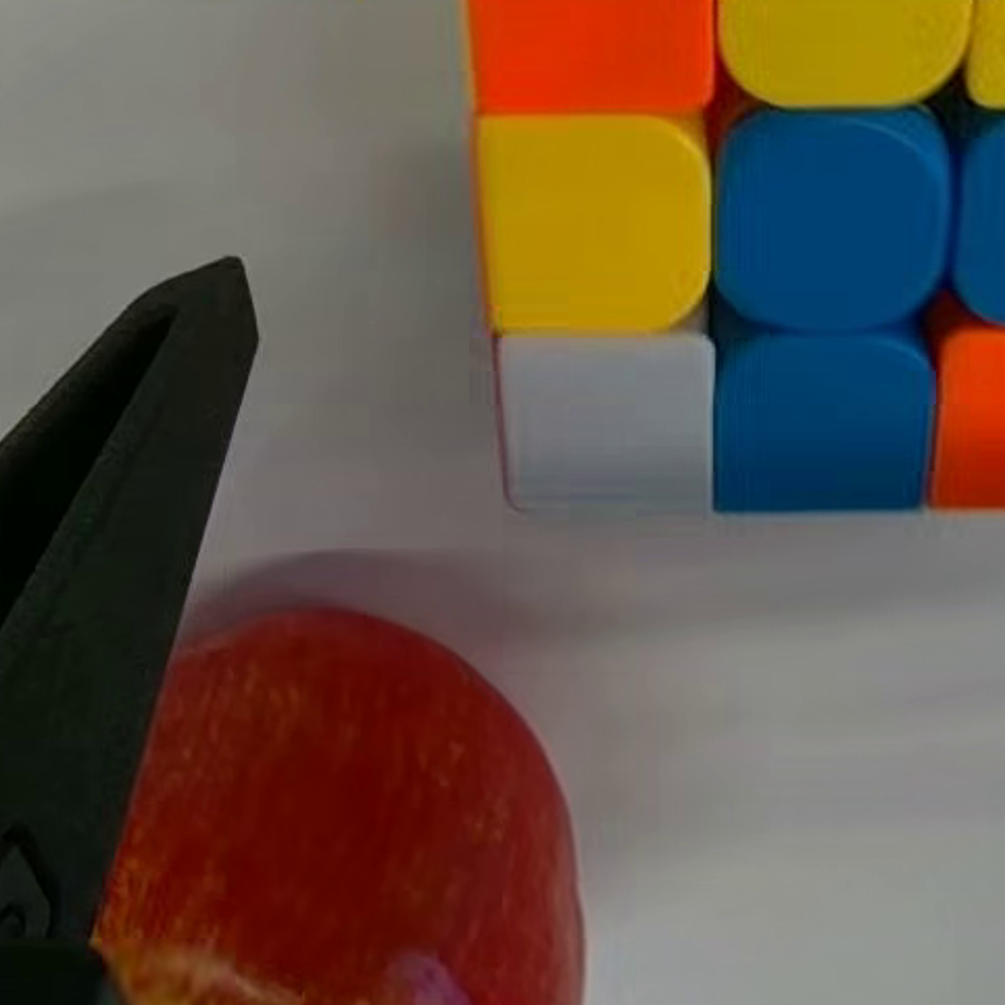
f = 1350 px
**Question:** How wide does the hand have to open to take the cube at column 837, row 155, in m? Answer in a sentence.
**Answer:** Side to side, the width of the cube at column 837, row 155 is about 0.024 meters.

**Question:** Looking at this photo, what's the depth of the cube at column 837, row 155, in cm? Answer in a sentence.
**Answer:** In camera coordinates, the cube at column 837, row 155 has a depth of 13.4 centimeters.

